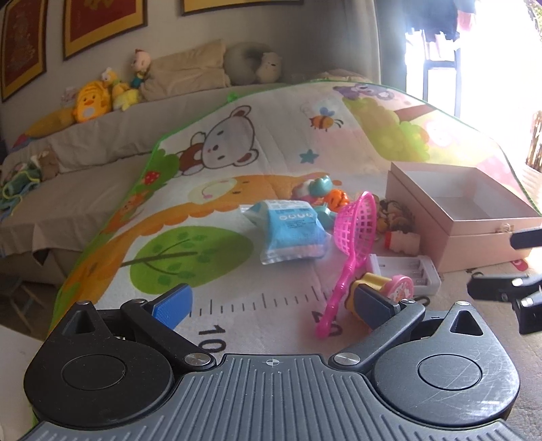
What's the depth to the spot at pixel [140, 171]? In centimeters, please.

87.8cm

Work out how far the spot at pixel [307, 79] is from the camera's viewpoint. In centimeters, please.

126.8cm

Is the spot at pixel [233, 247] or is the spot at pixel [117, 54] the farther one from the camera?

the spot at pixel [117, 54]

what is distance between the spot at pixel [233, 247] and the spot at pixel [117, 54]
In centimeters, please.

160.7cm

